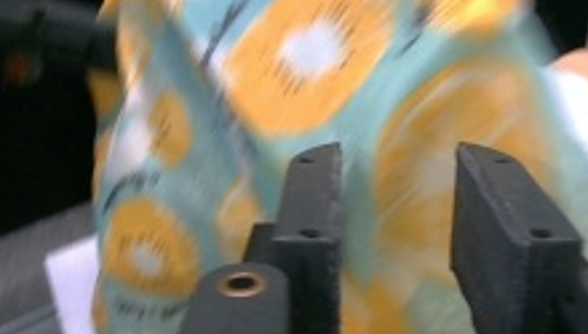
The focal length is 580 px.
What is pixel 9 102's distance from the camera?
1.263 m

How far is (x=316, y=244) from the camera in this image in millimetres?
78

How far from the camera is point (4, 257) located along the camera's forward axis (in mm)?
1516

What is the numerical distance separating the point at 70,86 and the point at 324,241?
52.57 inches

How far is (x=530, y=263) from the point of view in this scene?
0.238 ft

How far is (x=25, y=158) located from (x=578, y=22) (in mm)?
1377

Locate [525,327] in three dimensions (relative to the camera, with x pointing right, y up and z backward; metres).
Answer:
(0.031, -0.022, -0.075)

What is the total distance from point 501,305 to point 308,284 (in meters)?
0.027

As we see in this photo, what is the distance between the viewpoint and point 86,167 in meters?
1.415

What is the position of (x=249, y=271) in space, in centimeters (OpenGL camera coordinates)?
(-0.5, -1.3, -7.3)

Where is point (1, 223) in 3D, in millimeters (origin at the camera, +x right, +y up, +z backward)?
(-658, -126, -1378)

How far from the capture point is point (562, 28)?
1.467 metres

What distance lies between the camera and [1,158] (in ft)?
4.299

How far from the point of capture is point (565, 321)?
2.71 inches

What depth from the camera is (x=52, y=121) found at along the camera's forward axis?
1.324 metres
